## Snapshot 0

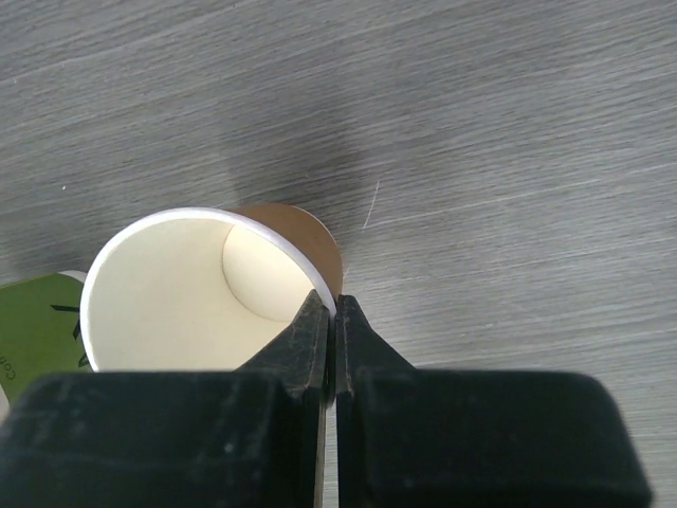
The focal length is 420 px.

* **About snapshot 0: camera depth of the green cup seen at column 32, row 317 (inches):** 8
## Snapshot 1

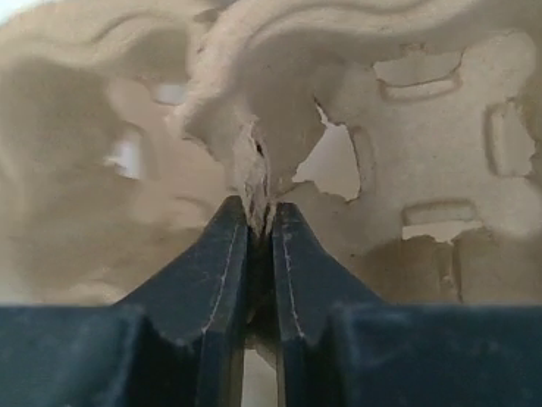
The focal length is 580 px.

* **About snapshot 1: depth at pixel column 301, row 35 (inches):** 5
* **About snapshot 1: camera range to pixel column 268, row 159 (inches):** 5
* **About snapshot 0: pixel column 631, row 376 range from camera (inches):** 9
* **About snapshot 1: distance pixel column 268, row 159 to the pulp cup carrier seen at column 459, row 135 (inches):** 2
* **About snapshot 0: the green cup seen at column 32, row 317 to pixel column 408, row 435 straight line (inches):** 10
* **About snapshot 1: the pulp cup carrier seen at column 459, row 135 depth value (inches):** 6
